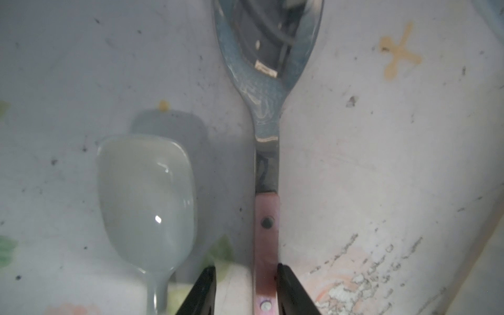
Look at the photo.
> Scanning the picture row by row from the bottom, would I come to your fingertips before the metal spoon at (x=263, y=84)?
Yes.
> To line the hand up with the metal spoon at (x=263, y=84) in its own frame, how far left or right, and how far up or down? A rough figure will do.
The alignment correction needed for the metal spoon at (x=263, y=84) in the tool frame is 1 cm right and 8 cm up.
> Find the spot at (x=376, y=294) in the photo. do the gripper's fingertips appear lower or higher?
In the photo, the gripper's fingertips appear higher than the spot at (x=376, y=294).
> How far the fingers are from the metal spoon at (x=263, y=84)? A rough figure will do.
The fingertips are 9 cm from the metal spoon at (x=263, y=84).
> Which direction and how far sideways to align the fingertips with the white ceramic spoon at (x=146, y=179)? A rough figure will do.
4 cm left, roughly.
